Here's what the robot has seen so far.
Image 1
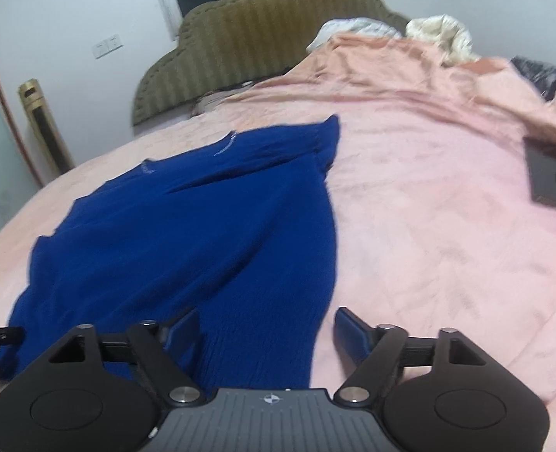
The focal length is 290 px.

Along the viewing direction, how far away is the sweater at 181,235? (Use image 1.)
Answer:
The camera sees the sweater at 181,235 at a depth of 0.8 feet.
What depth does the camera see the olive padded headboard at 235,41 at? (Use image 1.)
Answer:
The olive padded headboard at 235,41 lies at roughly 4.5 feet from the camera.
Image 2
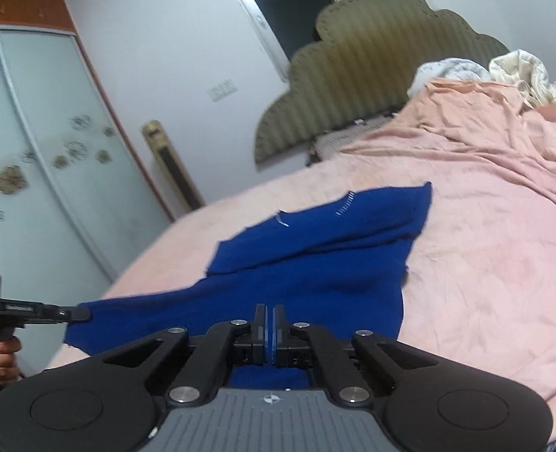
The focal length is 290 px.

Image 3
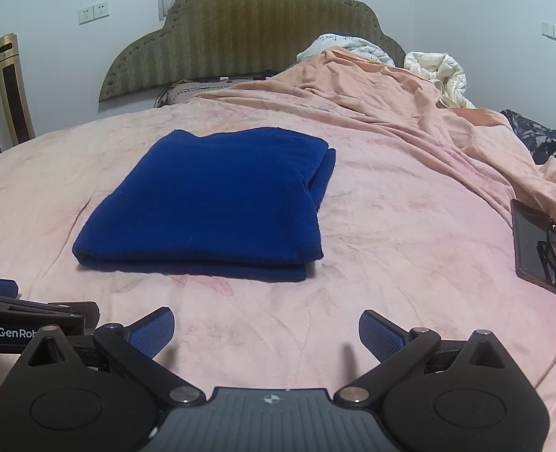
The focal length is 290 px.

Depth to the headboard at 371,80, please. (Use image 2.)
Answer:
The depth of the headboard at 371,80 is 5.0 feet.
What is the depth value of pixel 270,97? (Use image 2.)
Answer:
Looking through the camera, pixel 270,97 is about 5.4 feet away.
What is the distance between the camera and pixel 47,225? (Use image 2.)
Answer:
Looking through the camera, pixel 47,225 is about 3.3 feet away.
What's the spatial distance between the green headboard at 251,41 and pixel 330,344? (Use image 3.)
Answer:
Between the green headboard at 251,41 and pixel 330,344, the distance is 5.4 feet.
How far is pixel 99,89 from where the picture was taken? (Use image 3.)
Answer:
Seen from the camera, pixel 99,89 lies at a depth of 3.9 feet.
